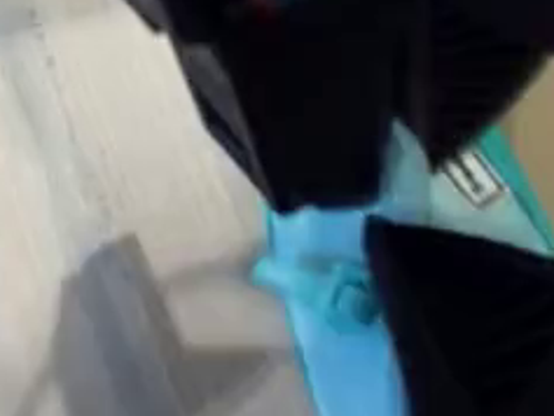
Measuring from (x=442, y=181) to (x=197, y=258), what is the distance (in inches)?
4.05

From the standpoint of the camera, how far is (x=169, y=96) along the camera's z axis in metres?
0.321

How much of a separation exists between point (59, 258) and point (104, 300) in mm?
24

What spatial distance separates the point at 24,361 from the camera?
1.070 feet

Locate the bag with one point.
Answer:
(354, 372)

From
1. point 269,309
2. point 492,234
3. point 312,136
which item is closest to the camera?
point 312,136

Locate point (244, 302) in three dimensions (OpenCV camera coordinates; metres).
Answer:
(-0.013, 0.035, 0.318)

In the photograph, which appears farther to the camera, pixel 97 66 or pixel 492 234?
pixel 97 66

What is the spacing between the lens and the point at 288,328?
1.040 ft

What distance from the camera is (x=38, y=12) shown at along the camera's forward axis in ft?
1.067

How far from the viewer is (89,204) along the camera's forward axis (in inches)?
12.74

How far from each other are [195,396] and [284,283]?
0.056 metres

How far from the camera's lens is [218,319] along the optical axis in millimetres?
319

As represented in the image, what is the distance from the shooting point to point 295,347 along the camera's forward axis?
317 millimetres

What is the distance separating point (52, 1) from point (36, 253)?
0.326 feet

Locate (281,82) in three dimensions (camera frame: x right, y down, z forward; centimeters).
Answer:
(0.1, -2.3, 15.4)

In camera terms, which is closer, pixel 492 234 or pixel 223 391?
pixel 492 234

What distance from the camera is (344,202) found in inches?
7.58
